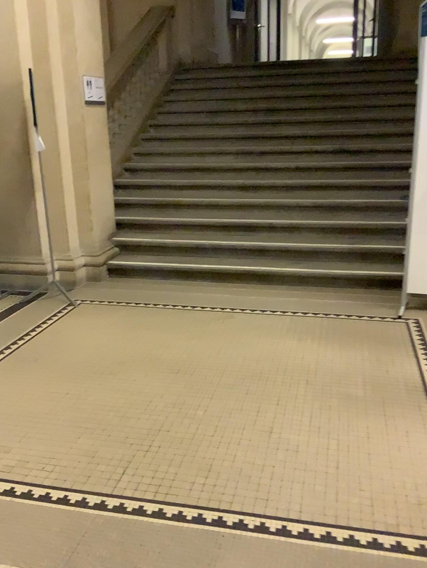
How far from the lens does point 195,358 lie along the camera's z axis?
3.53 m

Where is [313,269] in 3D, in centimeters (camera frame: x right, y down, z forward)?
(89, -13, 498)

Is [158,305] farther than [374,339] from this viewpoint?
Yes

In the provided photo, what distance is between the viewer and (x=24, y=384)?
321 centimetres

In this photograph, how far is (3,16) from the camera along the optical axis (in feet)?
14.5

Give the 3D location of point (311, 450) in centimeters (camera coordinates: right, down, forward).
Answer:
(44, 75, 253)

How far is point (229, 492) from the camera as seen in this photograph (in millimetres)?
2264

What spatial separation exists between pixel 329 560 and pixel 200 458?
29.5 inches

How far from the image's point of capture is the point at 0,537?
6.74 ft

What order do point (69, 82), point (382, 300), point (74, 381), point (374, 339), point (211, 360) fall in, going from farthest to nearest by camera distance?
point (69, 82) → point (382, 300) → point (374, 339) → point (211, 360) → point (74, 381)

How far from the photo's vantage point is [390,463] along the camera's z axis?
7.95 feet

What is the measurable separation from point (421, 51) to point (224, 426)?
2.93 metres

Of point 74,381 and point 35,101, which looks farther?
point 35,101

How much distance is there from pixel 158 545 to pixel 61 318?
2.52m

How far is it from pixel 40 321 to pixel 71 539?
2.37 metres

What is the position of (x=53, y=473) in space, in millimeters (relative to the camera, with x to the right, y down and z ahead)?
(-679, 808, 2397)

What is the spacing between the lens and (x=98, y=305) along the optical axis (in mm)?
4508

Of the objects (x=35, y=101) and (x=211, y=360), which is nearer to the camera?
(x=211, y=360)

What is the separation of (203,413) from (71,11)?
3.79 metres

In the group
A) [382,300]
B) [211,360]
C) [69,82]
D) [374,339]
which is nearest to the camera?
[211,360]

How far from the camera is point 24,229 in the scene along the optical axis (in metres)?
4.89

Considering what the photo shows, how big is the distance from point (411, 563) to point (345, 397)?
3.77 ft

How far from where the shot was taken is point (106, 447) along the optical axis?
8.45 feet
